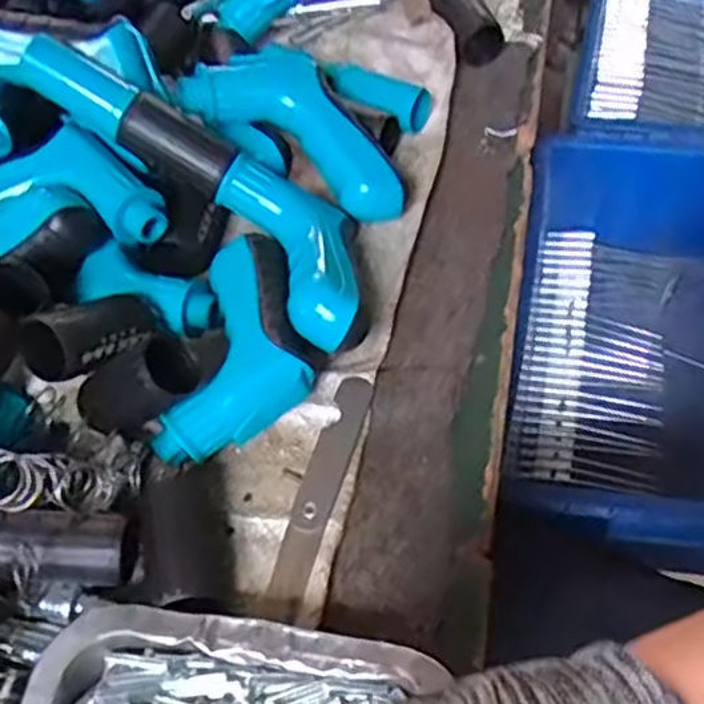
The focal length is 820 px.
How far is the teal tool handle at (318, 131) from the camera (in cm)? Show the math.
Opposite edges: (177, 102), (393, 164)
Actual size ≈ 13.6 cm
Size in pixels = √((393 - 177)² + (164 - 102)²) = 225 px
Distance = focal length × actual size / size in pixels = 820 × 13.6 / 225 = 49.6 cm
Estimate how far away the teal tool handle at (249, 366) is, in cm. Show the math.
Opposite edges: (256, 233), (178, 465)
Actual size ≈ 13.1 cm
Size in pixels = √((256 - 178)² + (465 - 233)²) = 245 px
Distance = focal length × actual size / size in pixels = 820 × 13.1 / 245 = 43.8 cm
